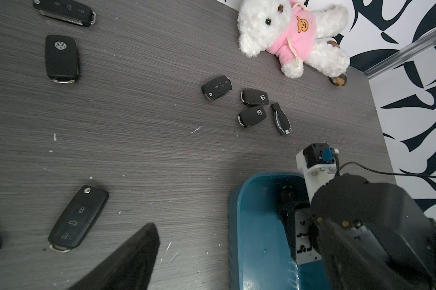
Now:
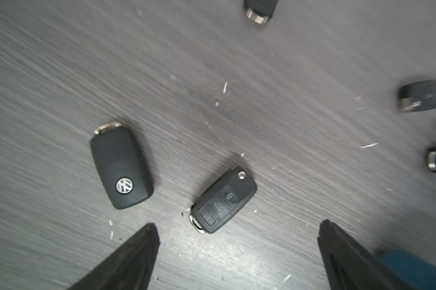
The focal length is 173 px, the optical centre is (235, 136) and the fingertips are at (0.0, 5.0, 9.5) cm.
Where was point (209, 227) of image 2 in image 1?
[70, 243]
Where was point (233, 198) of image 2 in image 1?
[85, 210]
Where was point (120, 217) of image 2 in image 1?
out of view
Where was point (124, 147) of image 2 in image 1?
out of view
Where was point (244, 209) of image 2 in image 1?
[107, 215]
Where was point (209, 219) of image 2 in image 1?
[68, 236]
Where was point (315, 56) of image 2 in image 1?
[129, 90]
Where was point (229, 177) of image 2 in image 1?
[76, 197]
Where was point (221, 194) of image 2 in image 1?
[72, 212]
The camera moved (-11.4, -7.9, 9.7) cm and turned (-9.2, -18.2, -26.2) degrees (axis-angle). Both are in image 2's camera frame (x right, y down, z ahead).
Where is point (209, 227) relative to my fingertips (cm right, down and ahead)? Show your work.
Same point in image 1: (70, 243)
Lens distortion: small
With the camera's turn undone = (70, 243) rotated by (9.2, 18.2, 26.2) degrees = (140, 140)
Disparity in y = 140 - 227 = -87 px
Pixels from centre = 140 - 136 = 4 px
Depth = (focal length · move down - pixels from centre · move ahead) / disparity = (173 · (-7.9) - 4 · 9.7) / (-87) = (-1366.7 - 38.8) / (-87) = -1405.5 / (-87) = 16.2 cm
Right of the camera ≈ -2.5 cm
Down from the camera ≈ 8.0 cm
From the fingertips = (right, down, depth) - fingertips = (-2.5, 8.0, 16.2) - (0.0, 5.0, 9.5) = (-2.5, 3.0, 6.7) cm
Between the fingers? no
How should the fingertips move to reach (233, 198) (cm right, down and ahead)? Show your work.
Same point in image 1: (85, 210)
Lens distortion: small
With the camera's turn undone = (85, 210) rotated by (9.2, 18.2, 26.2) degrees = (156, 123)
Disparity in x = 156 - 233 = -77 px
Pixels from centre = 156 - 235 = -79 px
Depth = (focal length · move right - pixels from centre · move ahead) / disparity = (173 · (-11.4) - (-79) · 9.7) / (-77) = (-1972.2 - (-766.3)) / (-77) = -1205.9 / (-77) = 15.7 cm
Right of the camera ≈ -0.2 cm
Down from the camera ≈ 5.3 cm
From the fingertips = (right, down, depth) - fingertips = (-0.2, 5.3, 15.7) - (0.0, 5.0, 9.5) = (-0.2, 0.3, 6.2) cm
Between the fingers? no
